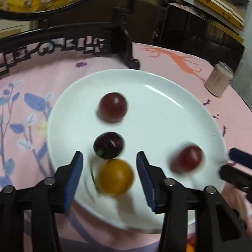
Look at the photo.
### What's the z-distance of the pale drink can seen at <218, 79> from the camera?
About 29.3 cm

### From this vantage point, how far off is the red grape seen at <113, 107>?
About 18.4 cm

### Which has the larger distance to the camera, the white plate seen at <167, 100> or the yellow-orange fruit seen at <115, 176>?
The white plate

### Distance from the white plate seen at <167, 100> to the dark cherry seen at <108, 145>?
About 16.7 cm

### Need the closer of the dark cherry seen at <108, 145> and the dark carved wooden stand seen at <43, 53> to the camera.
The dark cherry

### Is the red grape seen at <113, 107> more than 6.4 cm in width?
Nope

